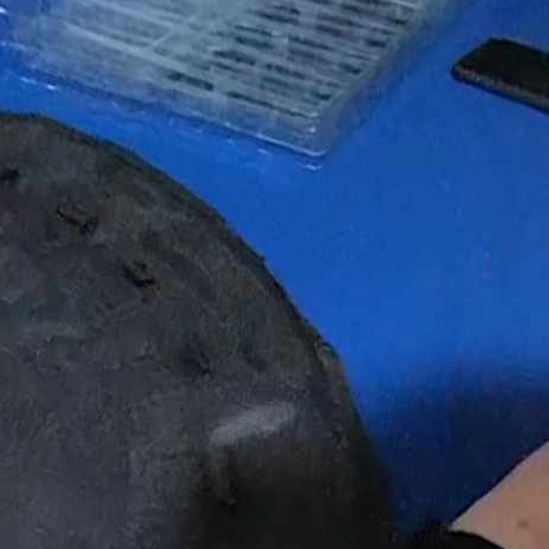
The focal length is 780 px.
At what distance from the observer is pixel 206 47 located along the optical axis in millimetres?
679

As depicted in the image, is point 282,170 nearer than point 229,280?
No

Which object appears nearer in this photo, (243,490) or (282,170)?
(243,490)

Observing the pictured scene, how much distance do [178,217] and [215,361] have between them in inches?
5.22

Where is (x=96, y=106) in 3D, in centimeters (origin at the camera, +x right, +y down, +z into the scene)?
(-15.7, -14.8, 68.6)

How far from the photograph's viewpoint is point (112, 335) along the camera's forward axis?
0.470 meters

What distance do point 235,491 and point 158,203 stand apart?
0.237m

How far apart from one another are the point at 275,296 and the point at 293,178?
0.601 ft

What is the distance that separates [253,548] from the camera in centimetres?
37.7

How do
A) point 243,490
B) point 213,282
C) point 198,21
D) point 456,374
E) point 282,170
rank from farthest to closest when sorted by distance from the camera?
point 456,374 → point 198,21 → point 282,170 → point 213,282 → point 243,490

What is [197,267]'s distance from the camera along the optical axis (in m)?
0.497

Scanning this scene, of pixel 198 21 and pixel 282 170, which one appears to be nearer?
pixel 282 170

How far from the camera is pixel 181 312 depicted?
47.3 cm

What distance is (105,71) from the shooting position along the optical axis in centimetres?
66.9

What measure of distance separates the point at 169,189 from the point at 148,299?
0.118 metres

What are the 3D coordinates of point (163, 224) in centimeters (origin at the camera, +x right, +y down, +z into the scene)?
(-7.6, -3.4, 52.8)

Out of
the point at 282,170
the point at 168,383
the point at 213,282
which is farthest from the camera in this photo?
the point at 282,170

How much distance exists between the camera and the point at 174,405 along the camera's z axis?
429mm

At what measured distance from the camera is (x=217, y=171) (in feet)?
2.176

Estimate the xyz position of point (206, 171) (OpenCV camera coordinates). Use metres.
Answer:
(-0.059, -0.088, 0.669)

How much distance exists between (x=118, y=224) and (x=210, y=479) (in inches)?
8.30

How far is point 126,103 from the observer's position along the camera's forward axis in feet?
2.192
